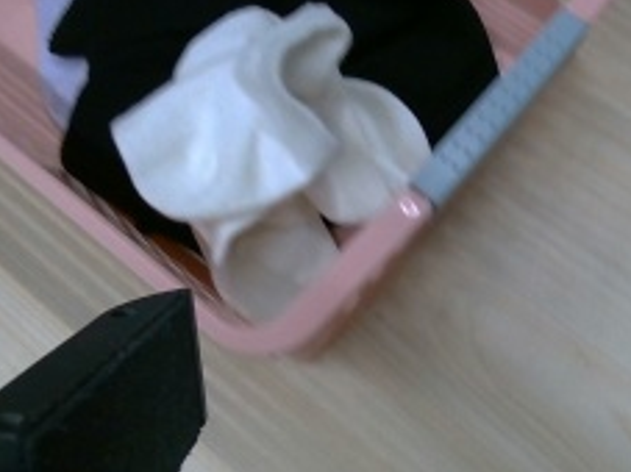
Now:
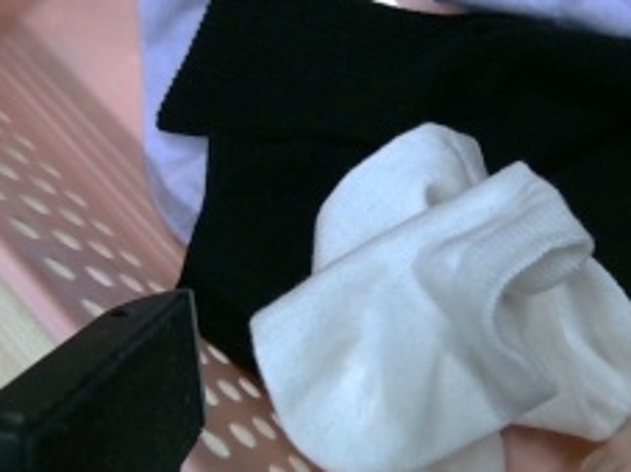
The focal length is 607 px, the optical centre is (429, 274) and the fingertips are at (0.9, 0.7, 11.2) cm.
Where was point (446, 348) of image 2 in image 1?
[260, 127]
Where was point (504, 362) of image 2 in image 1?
[296, 118]
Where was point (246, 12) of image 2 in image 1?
out of view
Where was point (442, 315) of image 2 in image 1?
[256, 105]
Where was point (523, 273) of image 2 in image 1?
[298, 47]
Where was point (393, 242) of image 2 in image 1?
[221, 64]
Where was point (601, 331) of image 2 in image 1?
[400, 152]
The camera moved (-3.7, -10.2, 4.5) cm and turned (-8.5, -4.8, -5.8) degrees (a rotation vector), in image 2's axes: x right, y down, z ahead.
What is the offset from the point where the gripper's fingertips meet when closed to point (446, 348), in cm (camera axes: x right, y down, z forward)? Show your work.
Match in image 1: (260, 127)
Lens distortion: small
Without the rotation = (260, 127) rotated by (8.5, 4.8, 5.8) degrees = (327, 17)
Disparity in y = 17 - 348 = -331 px
Pixels from centre = 17 - 274 = -257 px
Depth = (focal length * move down - pixels from centre * move ahead) / disparity = (607 * (-10.2) - (-257) * 4.5) / (-331) = (-6191.4 - (-1156.5)) / (-331) = -5034.9 / (-331) = 15.2 cm
Right of the camera = (x - centre x) * depth / focal length = (446 - 429) * 15.2 / 607 = 0.4 cm
Down from the camera = (y - centre y) * depth / focal length = (348 - 274) * 15.2 / 607 = 1.9 cm
Offset = (right, down, depth) - fingertips = (0.4, 1.9, 15.2) - (0.9, 0.7, 11.2) = (-0.5, 1.2, 4.0) cm
If I closed now, would that point be between the fingertips? no
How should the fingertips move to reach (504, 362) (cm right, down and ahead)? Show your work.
Match in image 1: (296, 118)
Lens distortion: small
Without the rotation = (296, 118) rotated by (8.5, 4.8, 5.8) degrees = (365, 10)
Disparity in y = 10 - 362 = -352 px
Pixels from centre = 10 - 274 = -264 px
Depth = (focal length * move down - pixels from centre * move ahead) / disparity = (607 * (-10.2) - (-264) * 4.5) / (-352) = (-6191.4 - (-1188)) / (-352) = -5003.4 / (-352) = 14.2 cm
Right of the camera = (x - centre x) * depth / focal length = (504 - 429) * 14.2 / 607 = 1.8 cm
Down from the camera = (y - centre y) * depth / focal length = (362 - 274) * 14.2 / 607 = 2.1 cm
Offset = (right, down, depth) - fingertips = (1.8, 2.1, 14.2) - (0.9, 0.7, 11.2) = (0.9, 1.4, 3.0) cm
If I closed now, would that point be between the fingertips? no
